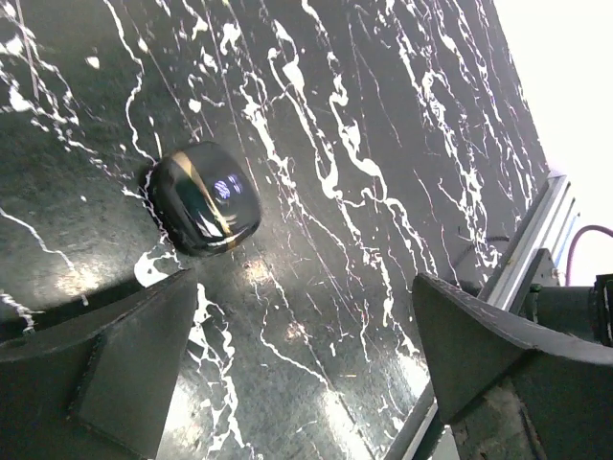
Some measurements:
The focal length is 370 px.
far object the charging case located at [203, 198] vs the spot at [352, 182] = spot at [352, 182]
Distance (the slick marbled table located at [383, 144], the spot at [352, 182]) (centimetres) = 5.4
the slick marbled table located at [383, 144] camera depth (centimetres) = 30.1
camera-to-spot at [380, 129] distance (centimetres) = 30.1
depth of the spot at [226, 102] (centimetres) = 21.1
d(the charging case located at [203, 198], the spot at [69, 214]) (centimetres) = 5.5
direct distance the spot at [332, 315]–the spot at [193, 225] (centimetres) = 11.6
